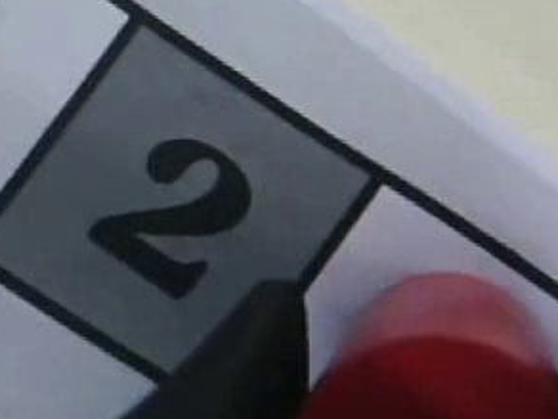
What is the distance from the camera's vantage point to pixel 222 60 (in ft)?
0.497

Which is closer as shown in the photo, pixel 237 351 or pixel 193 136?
pixel 237 351

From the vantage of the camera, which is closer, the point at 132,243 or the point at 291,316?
the point at 291,316

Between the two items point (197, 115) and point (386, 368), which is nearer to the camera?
point (386, 368)

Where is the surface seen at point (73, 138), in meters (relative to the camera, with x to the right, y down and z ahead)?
(-0.032, -0.011, 0.155)

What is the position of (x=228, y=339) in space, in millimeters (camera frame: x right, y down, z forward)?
(-5, 13, 102)

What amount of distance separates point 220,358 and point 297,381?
0.018 meters

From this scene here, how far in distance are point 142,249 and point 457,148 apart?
0.173ft

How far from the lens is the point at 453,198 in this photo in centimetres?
15.0

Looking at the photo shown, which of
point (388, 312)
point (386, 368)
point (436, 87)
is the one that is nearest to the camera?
point (386, 368)

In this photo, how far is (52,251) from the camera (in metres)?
0.157

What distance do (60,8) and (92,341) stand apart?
53mm

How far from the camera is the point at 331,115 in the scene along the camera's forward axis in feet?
0.494

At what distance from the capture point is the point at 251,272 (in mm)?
154

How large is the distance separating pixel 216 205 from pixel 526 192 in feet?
0.163

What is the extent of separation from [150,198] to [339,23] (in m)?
0.041

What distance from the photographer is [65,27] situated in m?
0.154

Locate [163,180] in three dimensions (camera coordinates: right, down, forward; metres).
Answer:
(-0.018, -0.005, 0.154)

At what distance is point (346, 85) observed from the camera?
150 millimetres

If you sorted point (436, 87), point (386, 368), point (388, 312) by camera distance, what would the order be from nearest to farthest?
point (386, 368), point (388, 312), point (436, 87)

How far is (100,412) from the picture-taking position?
0.158 meters

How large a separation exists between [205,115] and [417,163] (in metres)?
0.035

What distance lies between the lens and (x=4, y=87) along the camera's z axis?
155 mm
